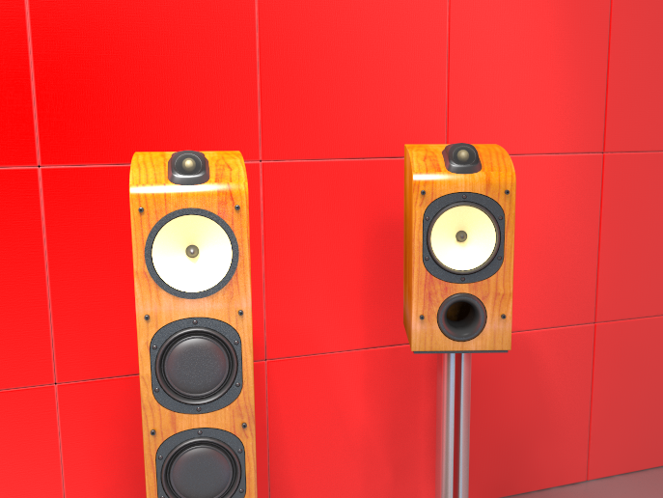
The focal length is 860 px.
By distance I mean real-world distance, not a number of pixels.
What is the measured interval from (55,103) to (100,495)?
927 millimetres

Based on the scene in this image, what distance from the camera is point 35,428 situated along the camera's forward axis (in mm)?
2002

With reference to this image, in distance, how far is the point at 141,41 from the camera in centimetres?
195

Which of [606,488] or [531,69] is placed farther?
[606,488]

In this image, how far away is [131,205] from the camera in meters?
1.50

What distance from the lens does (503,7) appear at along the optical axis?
2237 millimetres

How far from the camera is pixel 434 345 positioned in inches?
67.5

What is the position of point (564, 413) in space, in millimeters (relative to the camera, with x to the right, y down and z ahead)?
(692, 490, 2503)

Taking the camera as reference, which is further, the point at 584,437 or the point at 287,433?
the point at 584,437

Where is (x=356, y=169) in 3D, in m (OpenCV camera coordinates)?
(0.06, -0.20, 2.17)

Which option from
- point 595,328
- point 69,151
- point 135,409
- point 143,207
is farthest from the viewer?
point 595,328

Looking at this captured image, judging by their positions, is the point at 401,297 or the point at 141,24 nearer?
the point at 141,24

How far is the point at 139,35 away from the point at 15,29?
25cm

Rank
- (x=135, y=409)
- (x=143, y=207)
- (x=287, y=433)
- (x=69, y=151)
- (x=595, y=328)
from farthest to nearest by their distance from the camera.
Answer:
(x=595, y=328)
(x=287, y=433)
(x=135, y=409)
(x=69, y=151)
(x=143, y=207)

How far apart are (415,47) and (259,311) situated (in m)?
0.77

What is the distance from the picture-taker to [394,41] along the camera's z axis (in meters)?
2.15

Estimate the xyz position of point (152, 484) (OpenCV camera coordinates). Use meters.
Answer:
(-0.33, 0.44, 1.58)

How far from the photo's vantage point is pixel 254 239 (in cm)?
211

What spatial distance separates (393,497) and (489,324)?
2.79 ft

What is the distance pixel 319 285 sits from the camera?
2.18 meters

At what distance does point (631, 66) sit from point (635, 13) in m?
0.14

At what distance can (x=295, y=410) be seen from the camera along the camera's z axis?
2.21 metres

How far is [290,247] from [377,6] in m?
0.63
